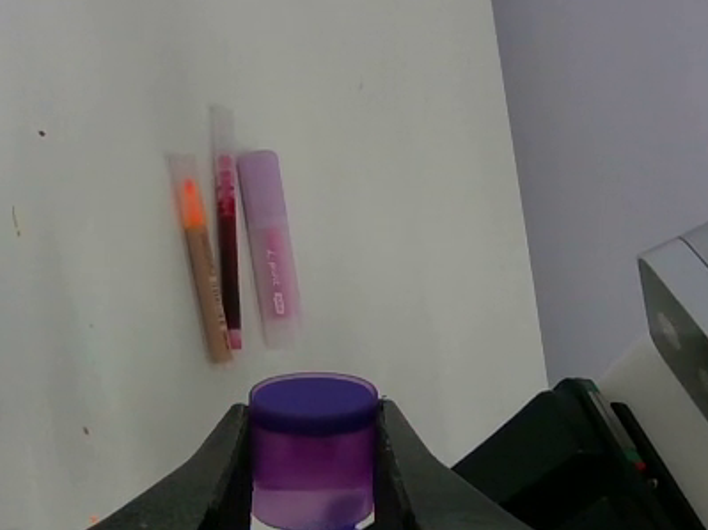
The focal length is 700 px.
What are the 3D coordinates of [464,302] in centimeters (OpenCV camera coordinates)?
(9.7, 3.4, 62.6)

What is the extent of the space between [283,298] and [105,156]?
12.7cm

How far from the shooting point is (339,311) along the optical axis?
0.474 meters

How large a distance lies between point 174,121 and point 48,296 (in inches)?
5.04

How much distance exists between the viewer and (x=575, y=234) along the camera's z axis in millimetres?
802

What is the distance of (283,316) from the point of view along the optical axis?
409mm

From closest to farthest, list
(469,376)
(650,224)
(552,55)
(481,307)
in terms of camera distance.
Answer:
(469,376)
(481,307)
(650,224)
(552,55)

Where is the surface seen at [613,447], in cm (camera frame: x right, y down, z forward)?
(6.5, 4.6, 17.4)

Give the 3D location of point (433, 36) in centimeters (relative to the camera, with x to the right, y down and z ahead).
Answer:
(7.2, -20.9, 66.4)

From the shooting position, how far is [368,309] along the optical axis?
0.503 m

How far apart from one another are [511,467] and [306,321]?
27.5 centimetres

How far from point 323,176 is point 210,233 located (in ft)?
0.400

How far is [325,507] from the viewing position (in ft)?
0.456

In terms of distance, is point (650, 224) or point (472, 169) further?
point (650, 224)

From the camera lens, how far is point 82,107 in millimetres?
338

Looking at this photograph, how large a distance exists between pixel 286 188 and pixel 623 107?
0.478 meters

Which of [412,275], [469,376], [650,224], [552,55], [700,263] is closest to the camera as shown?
[700,263]

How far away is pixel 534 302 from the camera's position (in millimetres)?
760

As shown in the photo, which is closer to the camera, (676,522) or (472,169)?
(676,522)

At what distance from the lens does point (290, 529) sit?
14.2 centimetres

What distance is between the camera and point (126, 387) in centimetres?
32.7

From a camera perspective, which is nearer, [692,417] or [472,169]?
[692,417]

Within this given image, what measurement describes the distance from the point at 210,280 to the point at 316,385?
24.3cm
